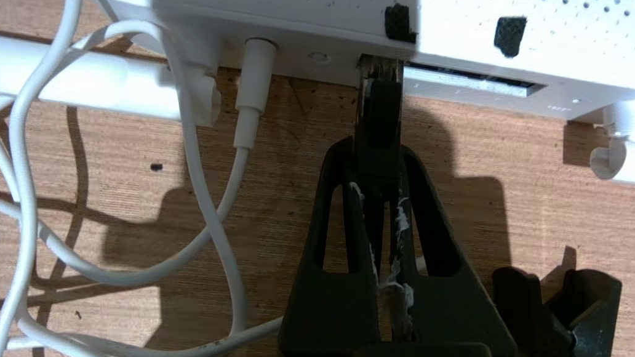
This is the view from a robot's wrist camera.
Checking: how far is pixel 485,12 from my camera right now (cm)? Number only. 10.3
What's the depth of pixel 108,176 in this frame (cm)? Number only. 13.1
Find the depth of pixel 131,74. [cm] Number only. 11.2
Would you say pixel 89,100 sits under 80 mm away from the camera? No.
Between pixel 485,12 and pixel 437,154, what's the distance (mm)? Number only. 50
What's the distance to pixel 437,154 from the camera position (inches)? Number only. 5.4
